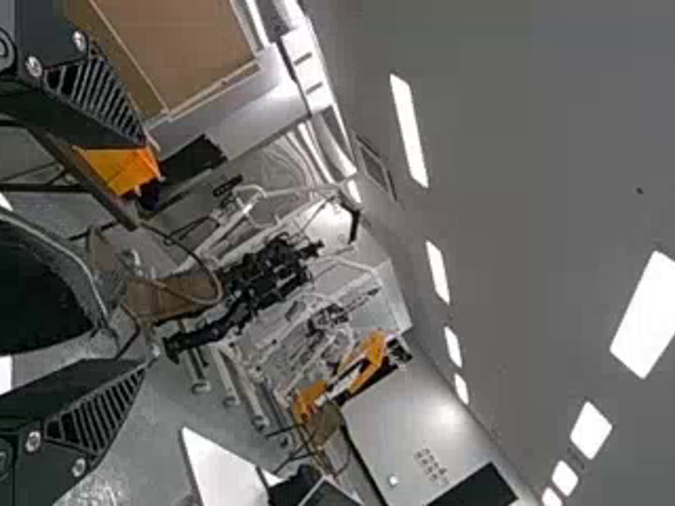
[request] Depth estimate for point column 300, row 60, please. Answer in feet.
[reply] From where the picture was taken, point column 300, row 60 is about 17.7 ft away.
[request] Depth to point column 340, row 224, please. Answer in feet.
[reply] The z-distance from the camera to point column 340, row 224 is 20.8 ft.
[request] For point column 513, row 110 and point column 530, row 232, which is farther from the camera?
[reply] Out of point column 513, row 110 and point column 530, row 232, the one further from the camera is point column 530, row 232.
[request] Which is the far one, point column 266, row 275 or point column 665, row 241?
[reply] Of point column 266, row 275 and point column 665, row 241, the one farther from the camera is point column 266, row 275.
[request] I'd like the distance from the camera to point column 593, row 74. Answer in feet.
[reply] Point column 593, row 74 is at a depth of 7.4 ft.
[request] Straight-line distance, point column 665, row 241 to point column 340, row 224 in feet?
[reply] The direct distance between point column 665, row 241 and point column 340, row 224 works out to 13.8 ft.
